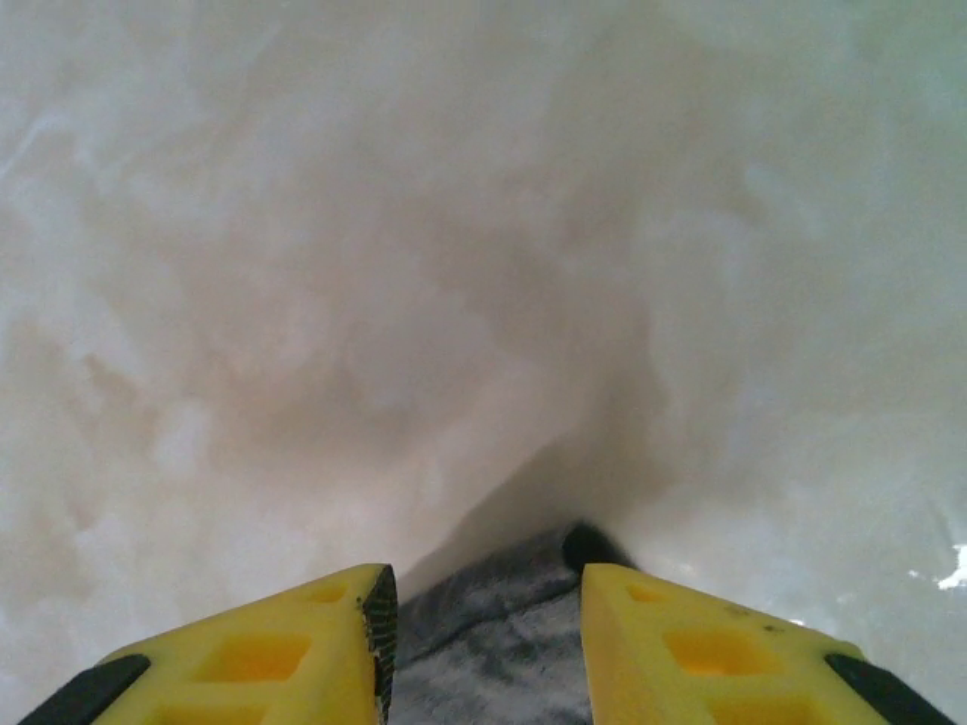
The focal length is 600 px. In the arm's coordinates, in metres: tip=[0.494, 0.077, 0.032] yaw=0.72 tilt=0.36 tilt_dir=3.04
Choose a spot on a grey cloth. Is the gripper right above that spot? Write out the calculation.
Grey cloth: pixel (488, 642)
Going straight down, the gripper lands at: (507, 548)
Offset right in the image: about -0.002 m
Offset up in the image: about -0.017 m
Image right, in the arm's axes = (cos(yaw), sin(yaw)) = (cos(0.72), sin(0.72)) = (0.752, 0.659)
Image up, in the arm's axes = (-sin(yaw), cos(yaw)) = (-0.659, 0.752)
Move = offset right * image right + offset up * image up = -0.002 * (0.752, 0.659) + (-0.017) * (-0.659, 0.752) = (0.010, -0.014) m
New position = tip + move = (0.494, 0.077) + (0.010, -0.014) = (0.504, 0.063) m
Distance to move = sqrt(0.010^2 + (-0.014)^2) = 0.017 m
Lined up (within 0.02 m)? 0.017 < 0.02, so yes
